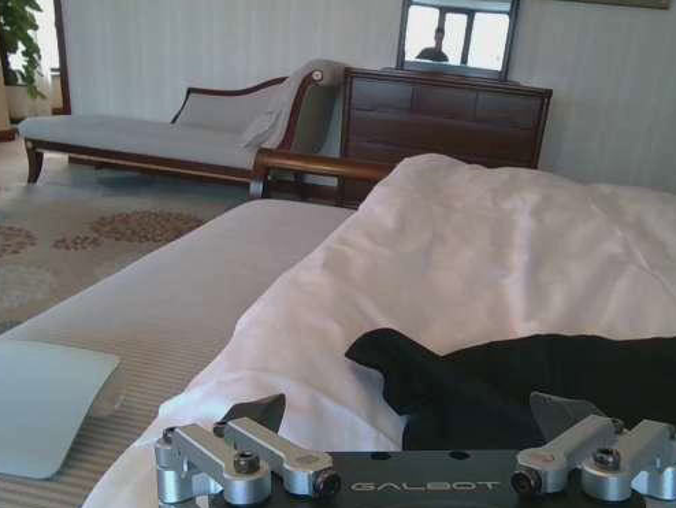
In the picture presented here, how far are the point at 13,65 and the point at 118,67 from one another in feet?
5.455

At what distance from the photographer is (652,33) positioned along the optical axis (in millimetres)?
3097

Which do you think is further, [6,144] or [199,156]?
[6,144]

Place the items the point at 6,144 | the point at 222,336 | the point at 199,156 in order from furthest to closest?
1. the point at 6,144
2. the point at 199,156
3. the point at 222,336

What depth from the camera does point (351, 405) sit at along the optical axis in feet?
1.220

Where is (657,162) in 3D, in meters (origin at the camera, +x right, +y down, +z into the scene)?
(2.014, -0.581, 3.279)

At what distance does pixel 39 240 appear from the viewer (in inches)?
99.74

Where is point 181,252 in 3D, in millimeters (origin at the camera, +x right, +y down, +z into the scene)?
(-336, -2, 1198)

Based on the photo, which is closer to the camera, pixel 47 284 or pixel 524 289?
pixel 524 289

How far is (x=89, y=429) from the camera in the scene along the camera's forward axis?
24.10 inches

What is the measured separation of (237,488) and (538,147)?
3.160 metres

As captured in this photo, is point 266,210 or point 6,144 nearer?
point 266,210

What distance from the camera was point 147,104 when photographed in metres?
3.932

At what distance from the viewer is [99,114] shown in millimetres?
4029

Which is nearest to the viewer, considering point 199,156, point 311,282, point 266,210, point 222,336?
point 311,282

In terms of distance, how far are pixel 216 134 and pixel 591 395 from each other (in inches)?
129.85

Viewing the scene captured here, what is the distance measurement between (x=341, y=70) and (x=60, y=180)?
6.355ft

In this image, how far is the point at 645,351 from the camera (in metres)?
0.482

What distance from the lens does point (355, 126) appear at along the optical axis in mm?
3185

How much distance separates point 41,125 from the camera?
335.3 centimetres

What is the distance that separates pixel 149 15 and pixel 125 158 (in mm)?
1117

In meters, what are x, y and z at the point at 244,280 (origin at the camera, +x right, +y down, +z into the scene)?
(-0.182, 0.052, 1.078)

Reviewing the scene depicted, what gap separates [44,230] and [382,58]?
7.161ft
